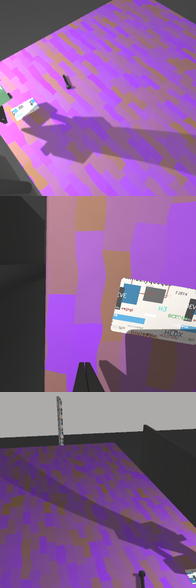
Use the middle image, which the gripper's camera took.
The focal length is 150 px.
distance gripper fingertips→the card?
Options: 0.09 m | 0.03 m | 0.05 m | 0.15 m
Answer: 0.09 m
